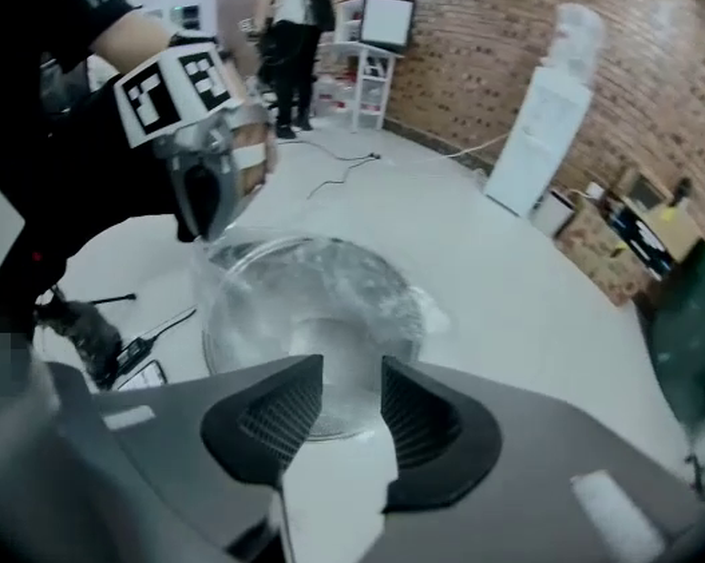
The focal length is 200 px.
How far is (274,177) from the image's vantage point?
920 mm

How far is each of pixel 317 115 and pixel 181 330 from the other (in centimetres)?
245.8

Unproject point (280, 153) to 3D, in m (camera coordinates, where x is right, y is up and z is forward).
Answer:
(-0.473, 0.823, 1.113)

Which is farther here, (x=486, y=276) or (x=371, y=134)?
(x=371, y=134)

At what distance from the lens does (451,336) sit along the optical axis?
535 millimetres

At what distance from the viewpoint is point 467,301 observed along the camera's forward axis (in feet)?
2.00

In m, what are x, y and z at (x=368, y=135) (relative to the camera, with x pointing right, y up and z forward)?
(0.142, 1.275, 1.506)

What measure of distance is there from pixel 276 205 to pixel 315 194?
0.18 m

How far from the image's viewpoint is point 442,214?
0.88 metres

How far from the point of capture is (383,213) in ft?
2.71

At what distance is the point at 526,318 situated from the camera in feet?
1.93

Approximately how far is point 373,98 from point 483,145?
3.495 feet

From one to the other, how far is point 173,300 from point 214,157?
0.56 meters

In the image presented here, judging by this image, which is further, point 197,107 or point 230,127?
point 230,127

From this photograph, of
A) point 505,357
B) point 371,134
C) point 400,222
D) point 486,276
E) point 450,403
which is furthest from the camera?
point 371,134

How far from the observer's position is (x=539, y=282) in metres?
0.70

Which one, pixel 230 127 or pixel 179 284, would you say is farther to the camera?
pixel 179 284

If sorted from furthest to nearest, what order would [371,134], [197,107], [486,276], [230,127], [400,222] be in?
[371,134], [400,222], [486,276], [230,127], [197,107]

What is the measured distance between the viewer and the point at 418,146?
150.9 centimetres

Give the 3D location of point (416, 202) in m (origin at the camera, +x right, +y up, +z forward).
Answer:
(0.316, 0.383, 0.917)

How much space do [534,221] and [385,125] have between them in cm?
162.8

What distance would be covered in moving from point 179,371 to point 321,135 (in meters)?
1.73

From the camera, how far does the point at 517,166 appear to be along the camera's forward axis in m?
0.84
